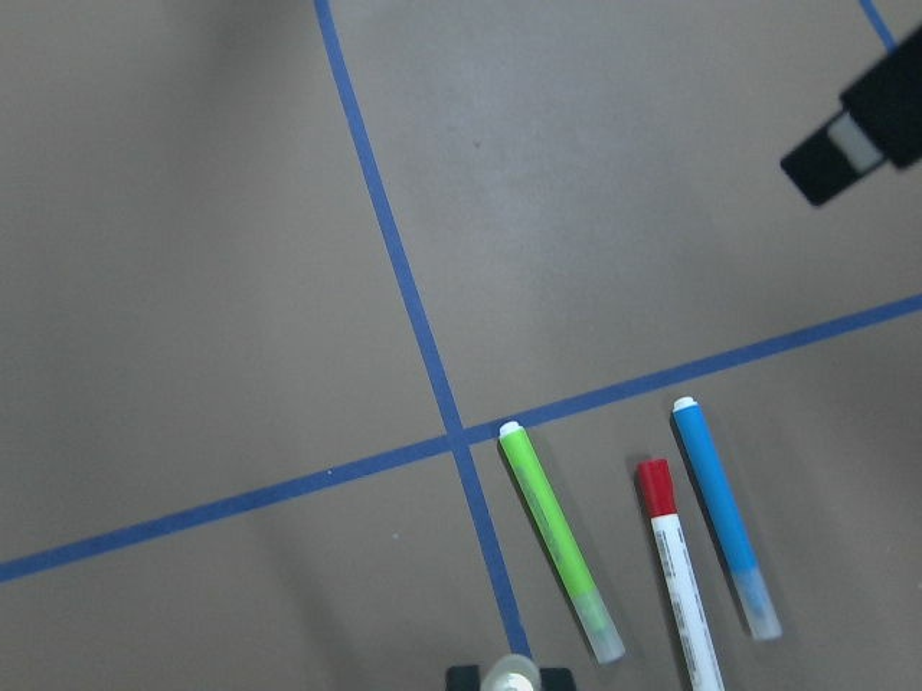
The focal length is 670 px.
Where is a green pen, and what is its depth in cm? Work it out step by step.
Pixel: (597, 622)
Endpoints: (506, 424), (614, 660)
Size in pixels = √((614 - 506)² + (660 - 424)²) = 260 px
Real size ≈ 13.4 cm
Distance = focal length · real size / size in pixels = 670 · 13.4 / 260 = 34.5 cm
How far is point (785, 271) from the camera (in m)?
0.43
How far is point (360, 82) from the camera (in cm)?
46.4
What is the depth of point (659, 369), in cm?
40.8
